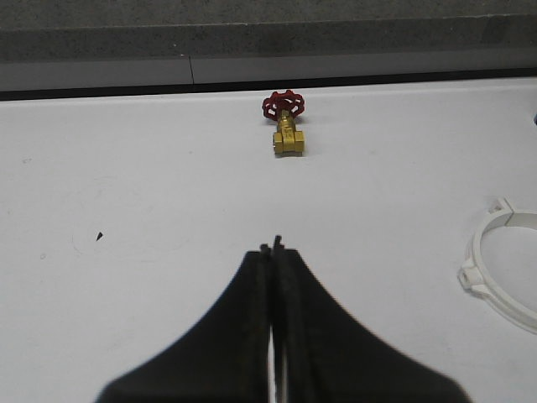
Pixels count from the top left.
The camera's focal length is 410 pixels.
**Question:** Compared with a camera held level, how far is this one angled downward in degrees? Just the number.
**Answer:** 51

